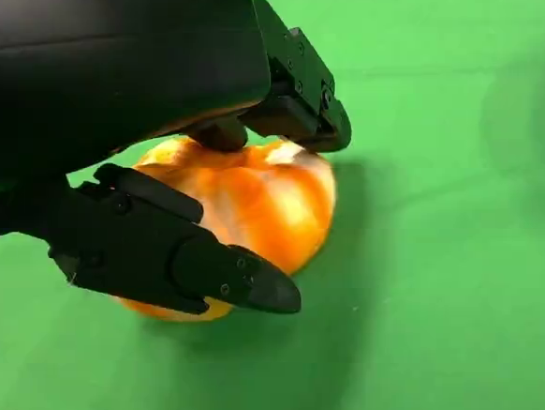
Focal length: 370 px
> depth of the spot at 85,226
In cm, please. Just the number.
8
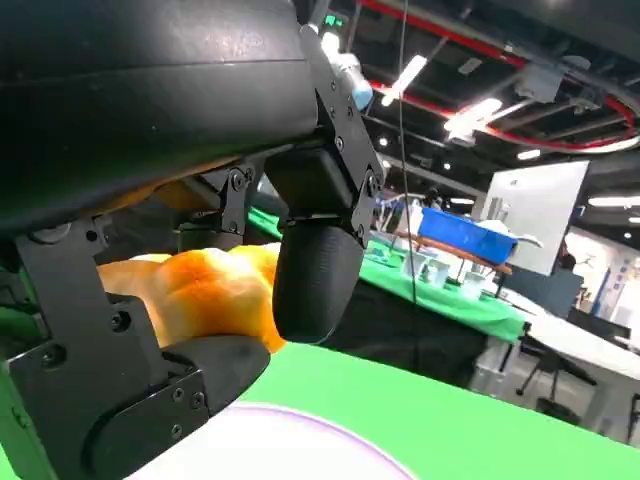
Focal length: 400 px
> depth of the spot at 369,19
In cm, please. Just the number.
467
